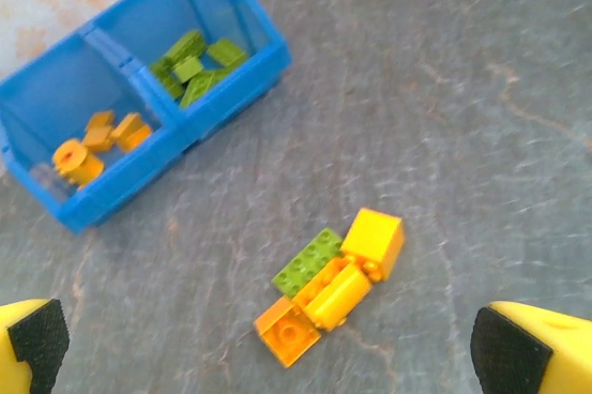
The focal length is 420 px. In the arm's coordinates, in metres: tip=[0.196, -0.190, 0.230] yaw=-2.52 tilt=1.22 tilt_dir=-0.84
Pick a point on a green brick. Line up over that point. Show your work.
Green brick: at (323, 248)
Spot straight below the gripper: below the picture
Offset right in the picture ≈ -0.023 m
Offset up in the picture ≈ 0.145 m
Picture right, in the arm's axes = (cos(yaw), sin(yaw)) = (cos(-2.52), sin(-2.52)) = (-0.813, -0.582)
Picture up, in the arm's axes = (-sin(yaw), cos(yaw)) = (0.582, -0.813)
Move = offset right × picture right + offset up × picture up = -0.023 × (-0.813, -0.582) + 0.145 × (0.582, -0.813) = (0.103, -0.104) m
Goal = tip + move = (0.196, -0.190) + (0.103, -0.104) = (0.299, -0.294) m
Distance to move = √(0.103² + (-0.104)²) = 0.146 m
Already lined up (within 0.02 m)? 0.146 ≥ 0.02, so no
